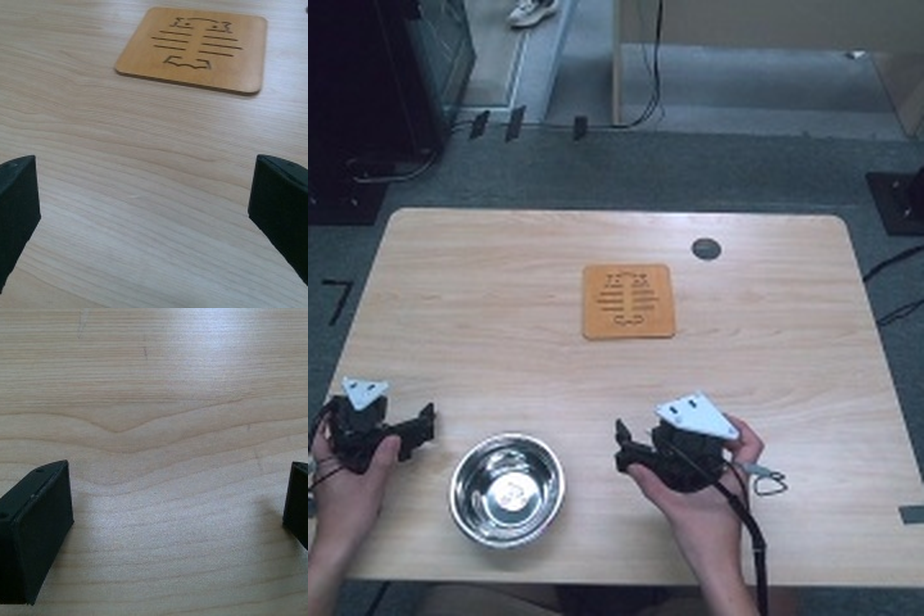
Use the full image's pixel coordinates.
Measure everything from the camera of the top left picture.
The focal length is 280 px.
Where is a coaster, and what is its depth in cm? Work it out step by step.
Location: (194, 49)
Opposite edges: (132, 35), (263, 57)
Size in the image = √((263 - 132)² + (57 - 35)²) = 133 px
Physical size ≈ 13.9 cm
Depth = focal length · physical size / size in the image = 280 · 13.9 / 133 = 29.3 cm
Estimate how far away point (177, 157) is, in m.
0.21
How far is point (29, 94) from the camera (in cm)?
27.1
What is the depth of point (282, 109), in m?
0.23
